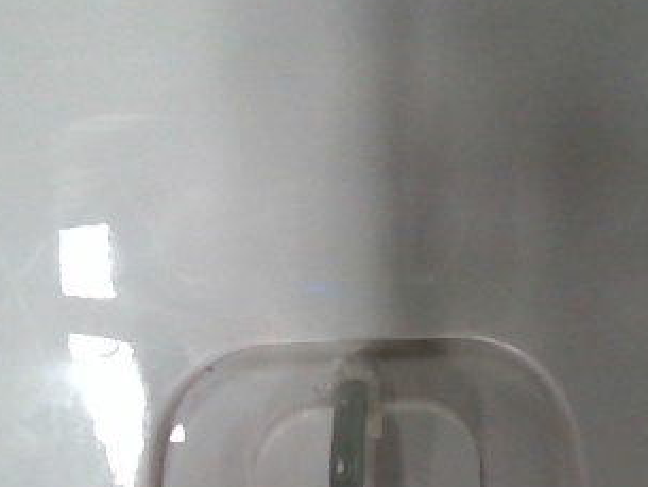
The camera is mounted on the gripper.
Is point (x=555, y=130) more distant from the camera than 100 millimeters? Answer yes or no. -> Yes
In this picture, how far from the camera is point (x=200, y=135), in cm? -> 19.3 centimeters
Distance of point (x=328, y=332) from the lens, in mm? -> 193 millimeters
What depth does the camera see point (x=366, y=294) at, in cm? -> 19.2 centimeters
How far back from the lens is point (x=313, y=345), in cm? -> 19.4 centimeters
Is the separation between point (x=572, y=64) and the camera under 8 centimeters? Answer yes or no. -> No
